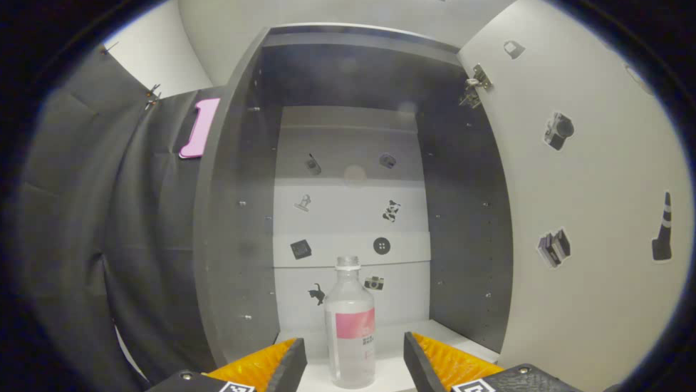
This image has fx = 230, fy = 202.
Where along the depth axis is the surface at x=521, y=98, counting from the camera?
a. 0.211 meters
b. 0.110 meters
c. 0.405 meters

a

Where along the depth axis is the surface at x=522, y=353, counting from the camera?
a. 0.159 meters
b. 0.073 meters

a

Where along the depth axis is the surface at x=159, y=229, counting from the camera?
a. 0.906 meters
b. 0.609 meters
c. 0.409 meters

b

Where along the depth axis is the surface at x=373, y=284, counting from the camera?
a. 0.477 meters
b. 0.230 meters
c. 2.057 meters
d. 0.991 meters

a

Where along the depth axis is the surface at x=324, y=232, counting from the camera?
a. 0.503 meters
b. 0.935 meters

a

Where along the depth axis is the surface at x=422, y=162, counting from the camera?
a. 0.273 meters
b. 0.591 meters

b

